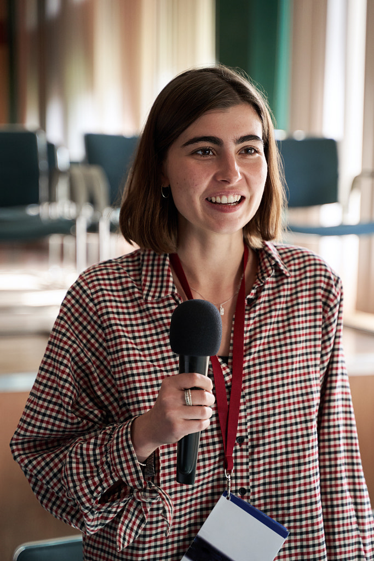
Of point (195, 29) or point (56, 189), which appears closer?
point (56, 189)

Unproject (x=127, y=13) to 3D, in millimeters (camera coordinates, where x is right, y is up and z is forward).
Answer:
(-637, 2842, 6703)

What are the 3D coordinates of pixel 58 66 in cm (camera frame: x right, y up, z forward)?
(-174, 291, 853)

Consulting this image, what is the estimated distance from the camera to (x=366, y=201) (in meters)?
3.66

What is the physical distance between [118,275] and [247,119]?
349 millimetres

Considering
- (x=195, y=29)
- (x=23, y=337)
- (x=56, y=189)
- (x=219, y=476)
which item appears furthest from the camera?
(x=195, y=29)

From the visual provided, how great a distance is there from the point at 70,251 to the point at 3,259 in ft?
2.50

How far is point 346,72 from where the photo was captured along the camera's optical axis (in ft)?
12.3

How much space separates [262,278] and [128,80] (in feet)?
19.9

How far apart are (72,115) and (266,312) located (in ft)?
24.9

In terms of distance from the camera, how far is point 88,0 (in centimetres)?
744

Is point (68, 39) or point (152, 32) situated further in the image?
point (68, 39)

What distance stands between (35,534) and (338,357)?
1.08 metres

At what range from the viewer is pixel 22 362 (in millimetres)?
2461

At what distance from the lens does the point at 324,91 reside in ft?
13.1

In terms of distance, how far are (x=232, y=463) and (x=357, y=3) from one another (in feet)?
11.1

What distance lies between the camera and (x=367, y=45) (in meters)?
3.48

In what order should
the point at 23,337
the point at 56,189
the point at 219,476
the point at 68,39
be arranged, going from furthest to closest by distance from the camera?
the point at 68,39, the point at 56,189, the point at 23,337, the point at 219,476

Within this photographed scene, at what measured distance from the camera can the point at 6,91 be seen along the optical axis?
10031 millimetres

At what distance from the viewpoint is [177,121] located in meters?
1.07

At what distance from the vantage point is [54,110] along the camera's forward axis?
8.67 m

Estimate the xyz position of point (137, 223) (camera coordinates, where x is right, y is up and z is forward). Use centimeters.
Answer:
(-9, 11, 116)

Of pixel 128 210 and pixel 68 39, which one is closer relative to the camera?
pixel 128 210
